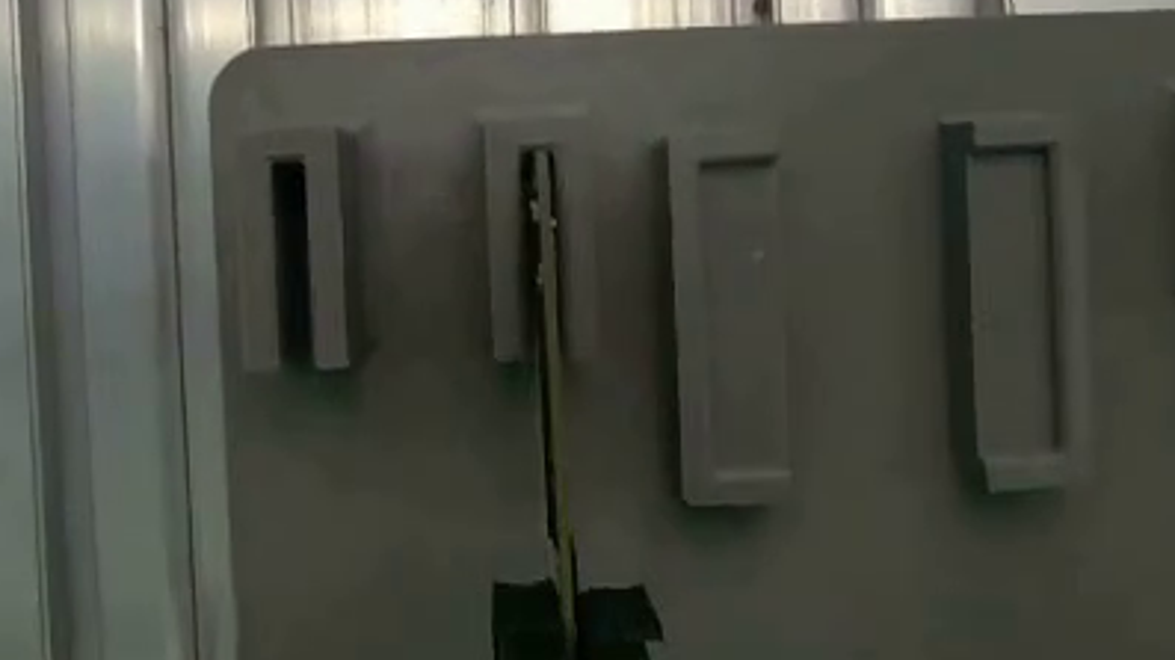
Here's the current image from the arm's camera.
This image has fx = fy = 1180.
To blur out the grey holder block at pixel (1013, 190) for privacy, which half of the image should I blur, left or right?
right

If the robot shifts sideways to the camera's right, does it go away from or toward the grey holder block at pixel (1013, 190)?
toward

